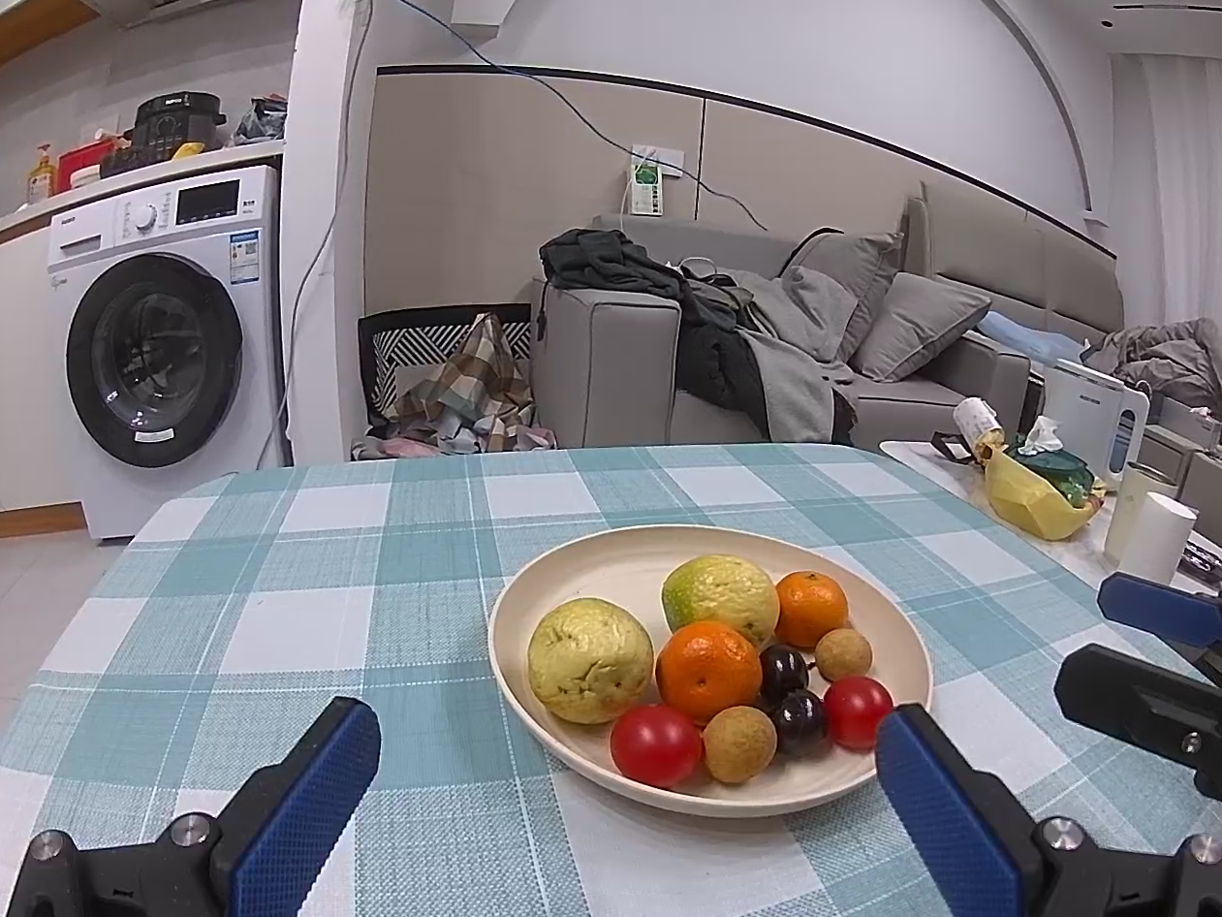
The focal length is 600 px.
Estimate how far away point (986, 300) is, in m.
1.383
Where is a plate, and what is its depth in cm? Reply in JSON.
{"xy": [566, 583], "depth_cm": 30.5}
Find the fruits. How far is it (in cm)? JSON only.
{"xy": [706, 670], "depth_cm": 21.7}
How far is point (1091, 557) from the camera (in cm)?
60.0
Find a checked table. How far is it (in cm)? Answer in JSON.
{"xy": [450, 544], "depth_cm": 36.0}
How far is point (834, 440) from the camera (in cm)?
127.4
